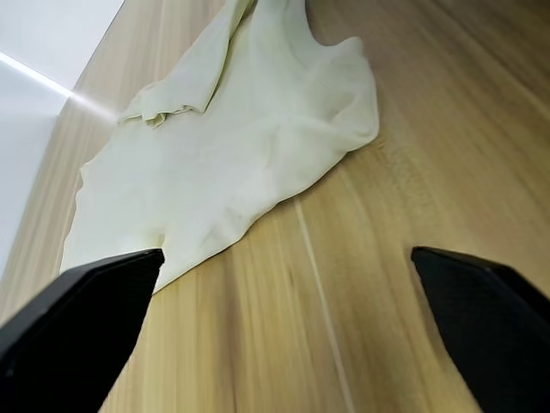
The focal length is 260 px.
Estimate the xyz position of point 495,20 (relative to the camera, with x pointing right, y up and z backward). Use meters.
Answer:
(0.096, 0.090, -0.112)

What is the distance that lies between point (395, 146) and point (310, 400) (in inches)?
4.73

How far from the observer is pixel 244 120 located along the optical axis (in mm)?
189

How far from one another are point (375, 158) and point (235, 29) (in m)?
0.202

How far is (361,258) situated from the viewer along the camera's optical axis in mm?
117

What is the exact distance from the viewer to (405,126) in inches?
4.80

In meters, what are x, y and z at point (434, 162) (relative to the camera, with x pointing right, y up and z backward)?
(0.066, 0.026, -0.111)

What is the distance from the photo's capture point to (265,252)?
15.1 cm

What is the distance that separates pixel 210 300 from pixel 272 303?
0.050m

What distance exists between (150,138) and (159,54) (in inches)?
6.82

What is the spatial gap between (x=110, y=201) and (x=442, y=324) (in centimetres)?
33.4

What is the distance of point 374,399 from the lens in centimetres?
9.9

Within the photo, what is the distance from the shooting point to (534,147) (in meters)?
0.093

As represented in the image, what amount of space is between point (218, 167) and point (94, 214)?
22.1 cm

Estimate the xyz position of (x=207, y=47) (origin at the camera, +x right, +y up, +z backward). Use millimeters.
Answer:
(-69, 172, -255)

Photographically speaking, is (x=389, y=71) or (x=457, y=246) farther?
(x=389, y=71)

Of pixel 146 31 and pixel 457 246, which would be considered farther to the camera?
pixel 146 31

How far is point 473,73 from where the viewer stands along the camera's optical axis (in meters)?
0.112

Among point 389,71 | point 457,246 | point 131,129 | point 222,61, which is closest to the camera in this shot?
point 457,246

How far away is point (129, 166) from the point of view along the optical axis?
301mm

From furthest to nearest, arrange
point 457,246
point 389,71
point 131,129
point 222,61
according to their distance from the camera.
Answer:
point 131,129 > point 222,61 > point 389,71 > point 457,246

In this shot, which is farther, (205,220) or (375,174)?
(205,220)

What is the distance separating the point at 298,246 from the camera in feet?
0.453
